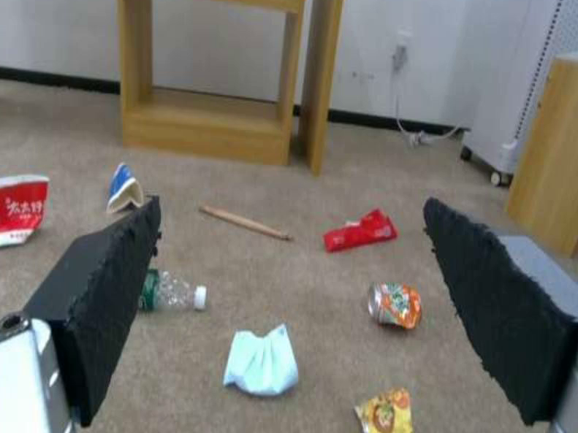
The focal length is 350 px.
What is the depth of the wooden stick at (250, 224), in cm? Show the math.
Actual size: about 25.4 cm
Edges: (200, 207), (291, 239)
Apparent size = sqrt((291 - 200)^2 + (239 - 207)^2) = 96 px
Distance from the camera = focal length * actual size / apparent size = 350 * 25.4 / 96 = 92.6 cm
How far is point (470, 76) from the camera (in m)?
1.841
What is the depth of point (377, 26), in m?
1.755
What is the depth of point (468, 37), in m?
1.777
